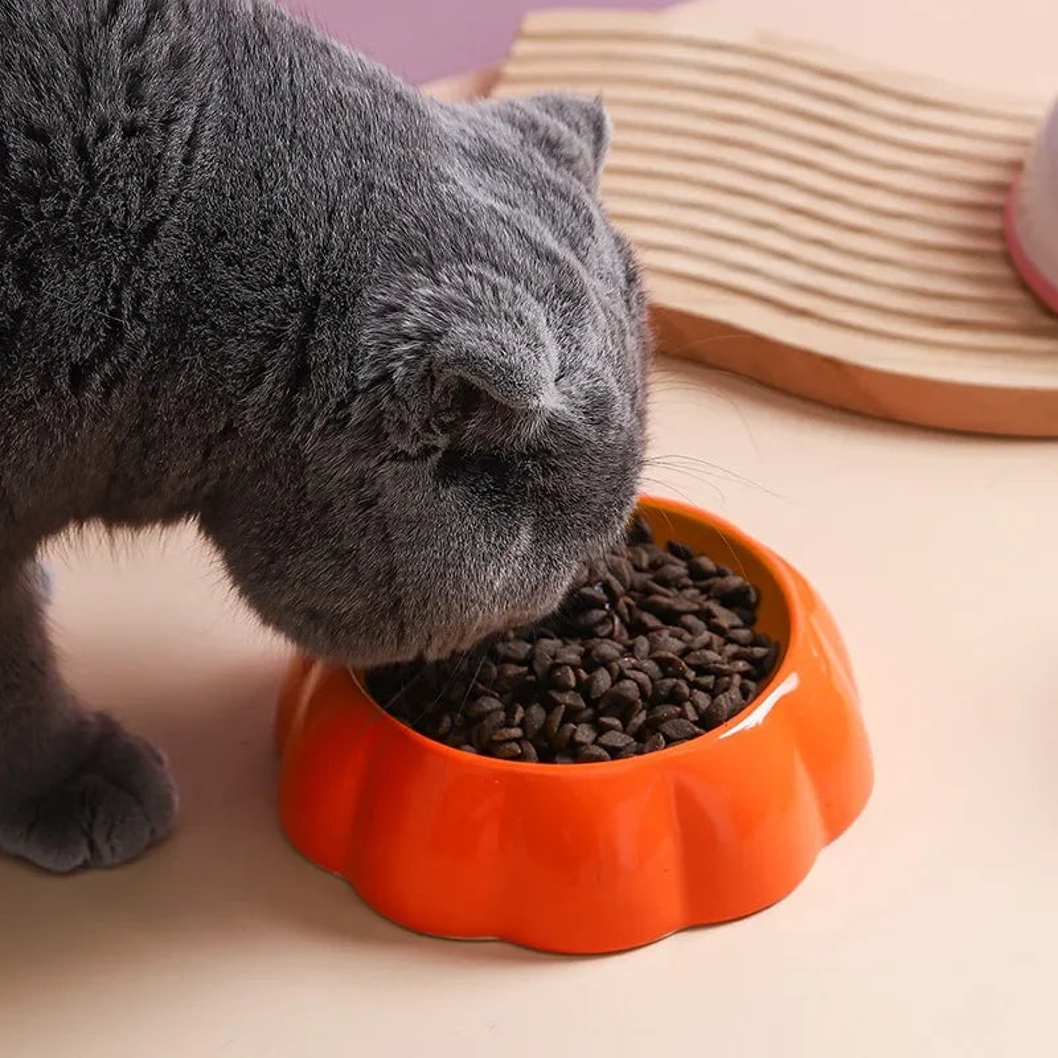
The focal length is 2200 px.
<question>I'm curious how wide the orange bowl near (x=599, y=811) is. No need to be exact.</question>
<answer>150 millimetres.</answer>
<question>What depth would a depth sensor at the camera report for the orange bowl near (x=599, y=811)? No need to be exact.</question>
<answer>556 millimetres.</answer>
